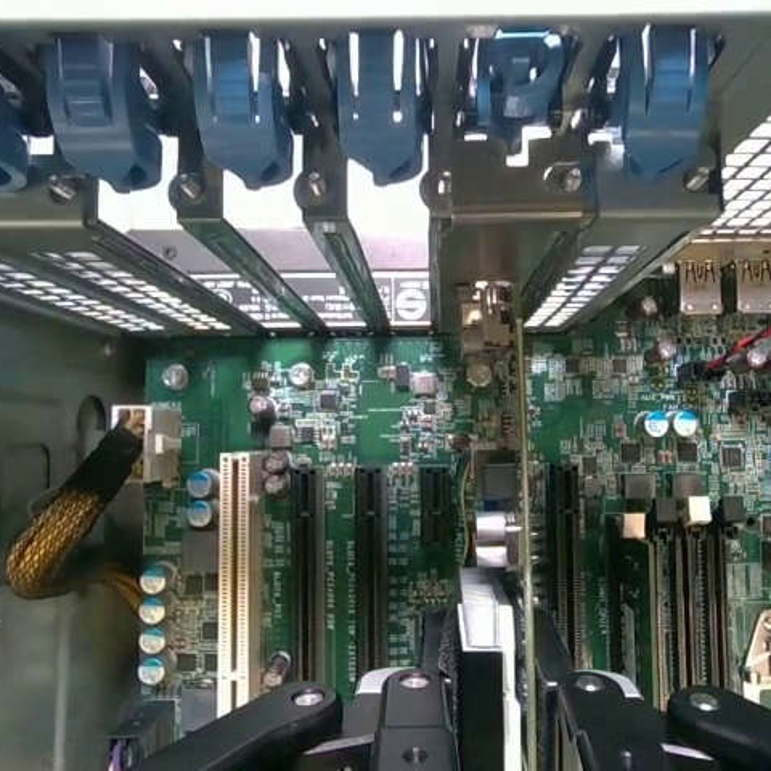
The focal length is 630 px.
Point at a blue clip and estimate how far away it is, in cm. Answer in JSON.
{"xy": [101, 111], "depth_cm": 8.7}
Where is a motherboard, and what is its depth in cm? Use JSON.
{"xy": [744, 529], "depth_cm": 20.6}
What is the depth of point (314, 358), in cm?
21.0
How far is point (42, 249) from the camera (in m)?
0.112
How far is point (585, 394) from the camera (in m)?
0.209
